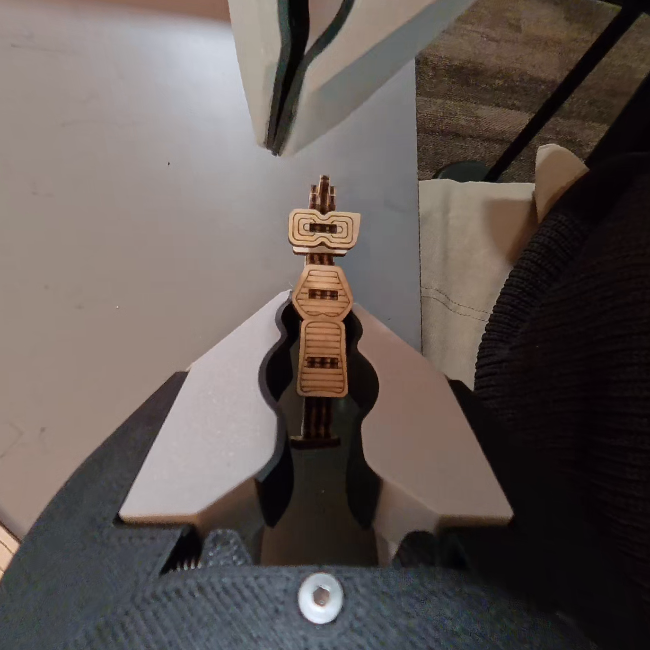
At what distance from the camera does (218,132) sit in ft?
0.577

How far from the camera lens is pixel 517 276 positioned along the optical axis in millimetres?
226

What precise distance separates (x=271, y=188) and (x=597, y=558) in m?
0.164

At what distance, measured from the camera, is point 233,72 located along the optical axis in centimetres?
18.6

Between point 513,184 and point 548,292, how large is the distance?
151 millimetres

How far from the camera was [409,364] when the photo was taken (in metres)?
0.099

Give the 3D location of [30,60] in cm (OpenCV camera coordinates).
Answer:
(-12.9, -11.6, 17.3)

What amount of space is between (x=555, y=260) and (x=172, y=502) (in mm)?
226

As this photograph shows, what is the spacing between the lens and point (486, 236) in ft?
0.891

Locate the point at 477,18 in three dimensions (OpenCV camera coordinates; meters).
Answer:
(0.488, -0.982, 1.255)

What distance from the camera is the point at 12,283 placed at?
146 millimetres

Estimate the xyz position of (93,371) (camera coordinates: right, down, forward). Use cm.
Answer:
(-8.6, 1.7, 14.1)

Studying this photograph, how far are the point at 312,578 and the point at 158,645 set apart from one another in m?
0.020

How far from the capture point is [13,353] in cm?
14.0

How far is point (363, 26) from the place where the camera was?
0.071 metres

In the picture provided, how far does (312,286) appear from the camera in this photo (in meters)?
0.120

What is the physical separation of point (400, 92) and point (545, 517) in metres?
0.200
